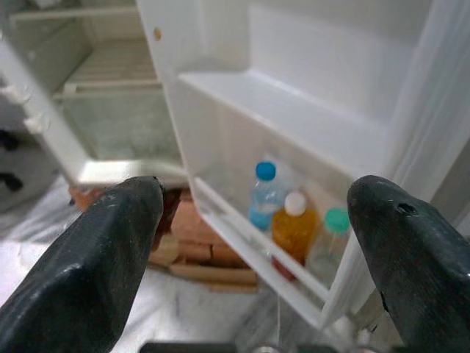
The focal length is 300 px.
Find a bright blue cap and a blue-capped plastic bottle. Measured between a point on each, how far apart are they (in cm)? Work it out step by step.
Bright blue cap: pixel (265, 168), depth ≈ 44.5 cm
Blue-capped plastic bottle: pixel (268, 193), depth ≈ 46.6 cm
Offset in the image plane ≈ 3.8 cm
Depth offset = 46.6 - 44.5 = 2.1 cm
Straight-line distance = √(offset in the image plane² + depth offset²) = √(3.8² + 2.1²) = 4.3 cm
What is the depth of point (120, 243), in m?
0.069
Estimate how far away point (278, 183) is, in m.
0.462
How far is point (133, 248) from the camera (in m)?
0.077
